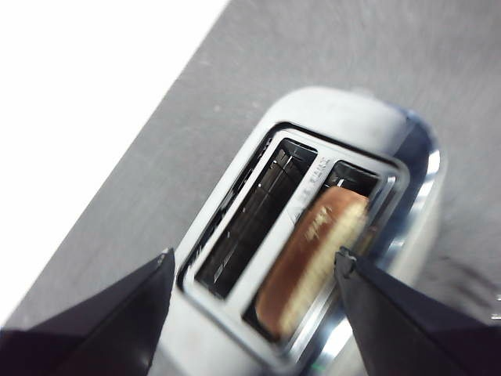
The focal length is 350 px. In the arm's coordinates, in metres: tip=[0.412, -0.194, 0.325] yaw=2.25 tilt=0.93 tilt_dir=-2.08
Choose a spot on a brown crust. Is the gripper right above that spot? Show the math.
Brown crust: pixel (301, 247)
Spot straight below the gripper: (388, 335)
Gap right in the picture ≈ -0.012 m
Gap up in the picture ≈ 0.033 m
Picture right, in the arm's axes = (cos(yaw), sin(yaw)) = (cos(2.25), sin(2.25)) = (-0.628, 0.778)
Picture up, in the arm's axes = (-sin(yaw), cos(yaw)) = (-0.778, -0.628)
Move = gap right × picture right + gap up × picture up = -0.012 × (-0.628, 0.778) + 0.033 × (-0.778, -0.628) = (-0.018, -0.030) m
New position = tip + move = (0.412, -0.194) + (-0.018, -0.030) = (0.394, -0.224) m
Length of the move = √((-0.018)² + (-0.030)²) = 0.035 m
Lined up (within 0.02 m)? 0.035 ≥ 0.02, so no
